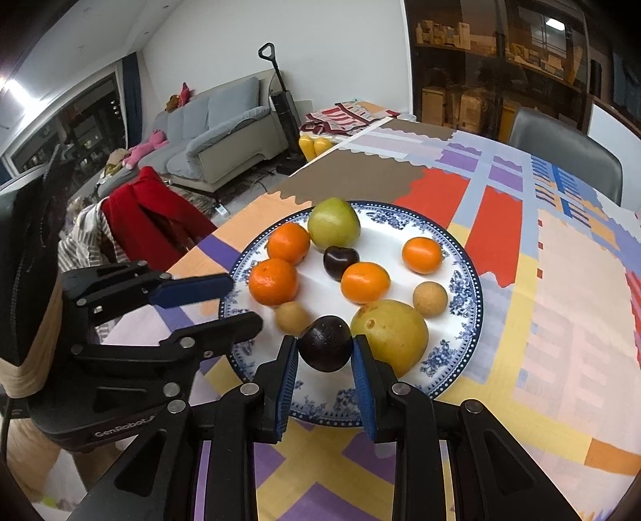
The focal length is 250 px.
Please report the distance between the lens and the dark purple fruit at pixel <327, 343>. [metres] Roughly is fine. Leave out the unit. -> 0.11
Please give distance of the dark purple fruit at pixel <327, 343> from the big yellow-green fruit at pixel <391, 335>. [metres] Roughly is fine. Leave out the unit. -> 0.04
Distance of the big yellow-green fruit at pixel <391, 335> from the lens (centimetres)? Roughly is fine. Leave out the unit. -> 13
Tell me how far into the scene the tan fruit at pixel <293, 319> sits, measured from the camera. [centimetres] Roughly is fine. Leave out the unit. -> 17
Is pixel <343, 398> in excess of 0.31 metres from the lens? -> No.
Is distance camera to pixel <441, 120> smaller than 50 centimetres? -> No.
